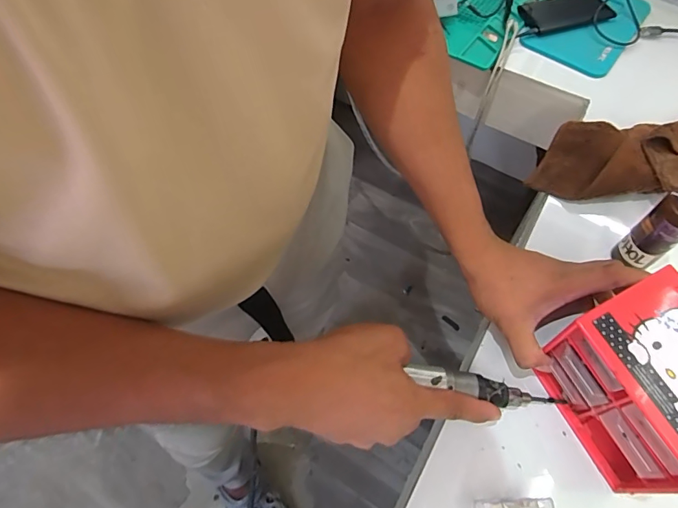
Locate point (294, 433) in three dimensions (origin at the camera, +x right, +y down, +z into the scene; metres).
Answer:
(-0.094, 0.421, 1.109)

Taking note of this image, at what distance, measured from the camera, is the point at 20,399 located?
9.71 inches

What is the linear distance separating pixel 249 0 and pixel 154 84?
0.163 feet

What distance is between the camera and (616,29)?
0.61m

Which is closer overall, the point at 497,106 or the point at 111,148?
the point at 111,148

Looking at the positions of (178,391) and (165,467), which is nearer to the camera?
(178,391)

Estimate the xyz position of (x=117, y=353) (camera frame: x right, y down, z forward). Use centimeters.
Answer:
(-12.1, 5.4, 27.1)

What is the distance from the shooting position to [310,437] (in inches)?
43.37

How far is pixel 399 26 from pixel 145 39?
0.21m

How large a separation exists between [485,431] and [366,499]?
2.487ft

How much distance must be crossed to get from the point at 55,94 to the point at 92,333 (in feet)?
0.53

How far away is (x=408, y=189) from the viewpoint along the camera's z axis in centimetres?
142.5

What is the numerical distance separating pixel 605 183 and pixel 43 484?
1.28 m

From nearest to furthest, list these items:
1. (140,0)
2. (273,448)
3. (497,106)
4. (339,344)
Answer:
1. (140,0)
2. (339,344)
3. (497,106)
4. (273,448)

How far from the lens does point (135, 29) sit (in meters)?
0.16

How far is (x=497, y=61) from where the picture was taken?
1.930ft

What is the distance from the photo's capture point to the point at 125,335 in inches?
10.92

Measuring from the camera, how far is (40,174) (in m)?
0.17

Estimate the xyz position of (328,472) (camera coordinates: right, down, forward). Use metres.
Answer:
(-0.012, 0.494, 1.060)

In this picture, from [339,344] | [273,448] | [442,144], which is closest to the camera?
[339,344]

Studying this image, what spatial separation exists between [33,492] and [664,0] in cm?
156.4

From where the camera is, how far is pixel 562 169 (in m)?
0.49

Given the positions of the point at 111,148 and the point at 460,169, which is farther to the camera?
the point at 460,169
